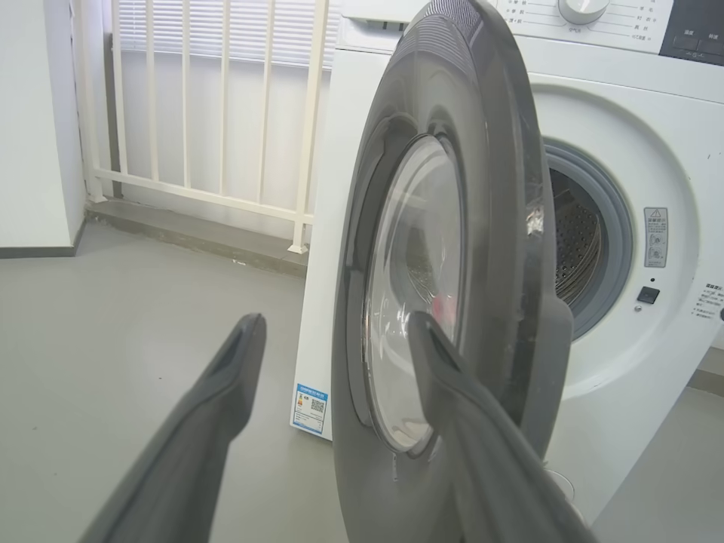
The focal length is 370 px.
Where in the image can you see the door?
(448,248)

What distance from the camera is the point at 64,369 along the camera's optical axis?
32.28 inches

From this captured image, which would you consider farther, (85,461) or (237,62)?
(237,62)

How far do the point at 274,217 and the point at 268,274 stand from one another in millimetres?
283

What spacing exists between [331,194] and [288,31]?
42.13 inches

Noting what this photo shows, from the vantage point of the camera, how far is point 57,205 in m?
1.347

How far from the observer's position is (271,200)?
156.5 cm

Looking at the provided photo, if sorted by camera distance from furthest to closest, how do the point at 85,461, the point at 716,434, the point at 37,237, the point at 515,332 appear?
the point at 37,237 → the point at 716,434 → the point at 85,461 → the point at 515,332

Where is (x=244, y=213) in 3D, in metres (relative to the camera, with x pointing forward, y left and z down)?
(1.675, 0.540, -0.267)

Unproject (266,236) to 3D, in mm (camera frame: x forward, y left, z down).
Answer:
(1683, 440, -159)

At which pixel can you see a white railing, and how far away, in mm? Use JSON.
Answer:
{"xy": [225, 99], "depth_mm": 1444}

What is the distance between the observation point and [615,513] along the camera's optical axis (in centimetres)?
72.0

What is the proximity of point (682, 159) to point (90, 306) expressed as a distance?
1432mm

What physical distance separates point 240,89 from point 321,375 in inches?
49.26

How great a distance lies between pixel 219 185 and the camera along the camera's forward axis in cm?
159.1

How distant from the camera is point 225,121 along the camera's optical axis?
1.476 meters

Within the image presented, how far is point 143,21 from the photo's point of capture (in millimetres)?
1424

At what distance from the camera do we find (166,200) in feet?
5.733

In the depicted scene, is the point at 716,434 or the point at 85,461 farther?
the point at 716,434
